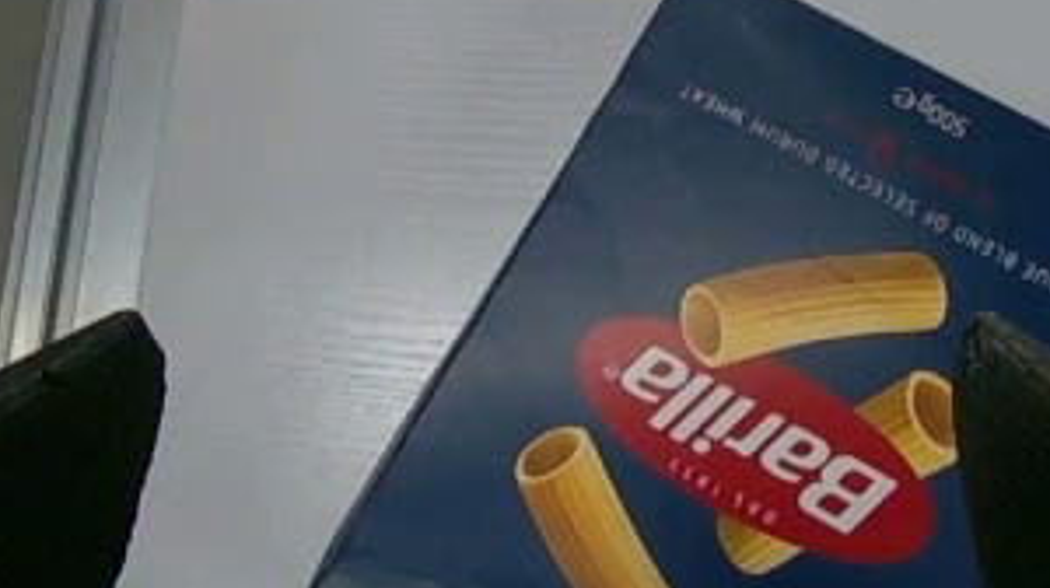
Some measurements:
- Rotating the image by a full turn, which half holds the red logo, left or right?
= right
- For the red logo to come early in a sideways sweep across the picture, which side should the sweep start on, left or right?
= right
